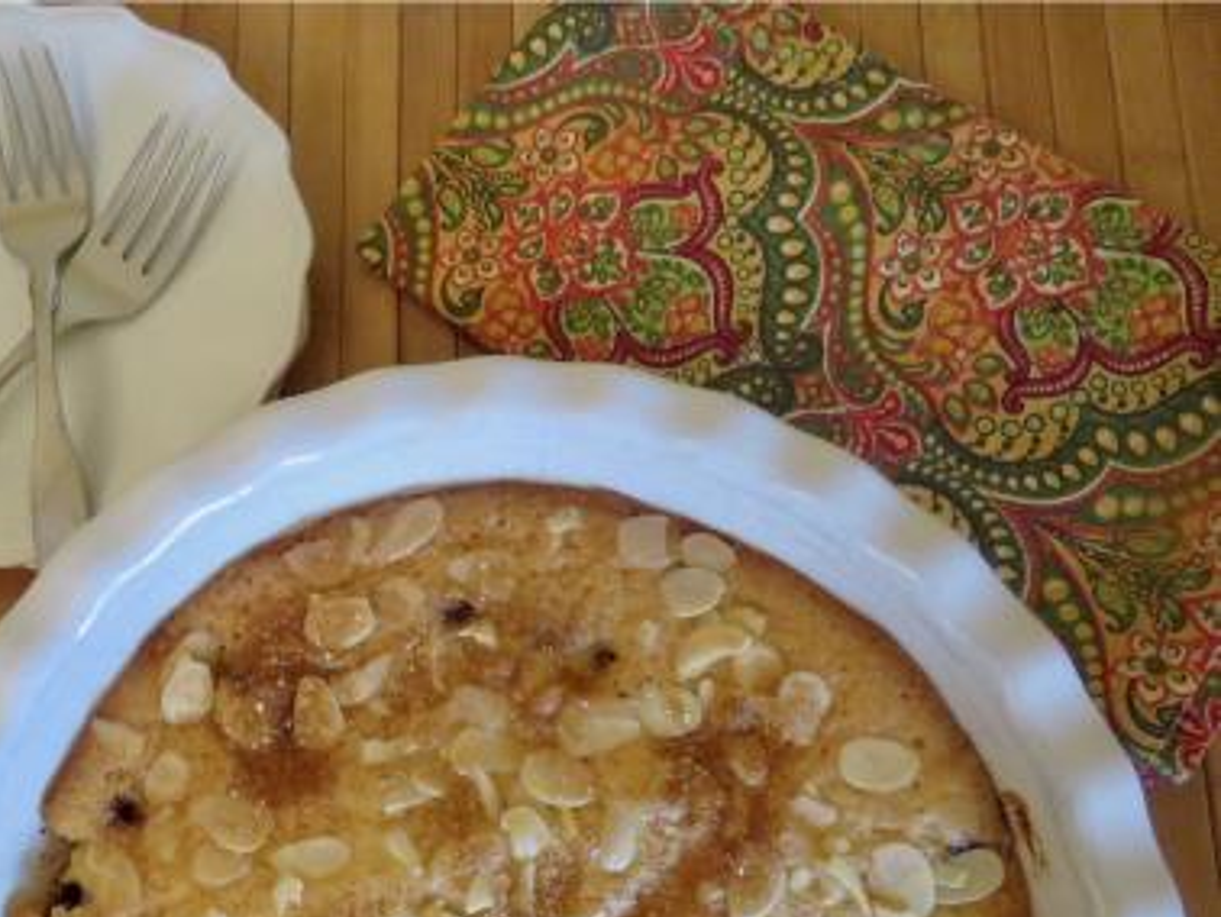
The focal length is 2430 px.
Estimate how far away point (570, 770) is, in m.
0.655
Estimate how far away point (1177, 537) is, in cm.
72.1
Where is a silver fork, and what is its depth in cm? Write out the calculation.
Location: (37, 243)
Edges: (24, 50), (56, 547)
Size in the image = √((56 − 24)² + (547 − 50)²) = 498 px
True size ≈ 15.8 cm
Depth = focal length × true size ÷ size in the image = 2430 × 15.8 ÷ 498 = 77.1 cm
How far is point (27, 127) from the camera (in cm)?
77.3
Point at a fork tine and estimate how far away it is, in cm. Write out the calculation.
Location: (188, 221)
Edges: (150, 288), (227, 156)
Size in the image = √((227 − 150)² + (288 − 156)²) = 153 px
True size ≈ 4.8 cm
Depth = focal length × true size ÷ size in the image = 2430 × 4.8 ÷ 153 = 76.2 cm
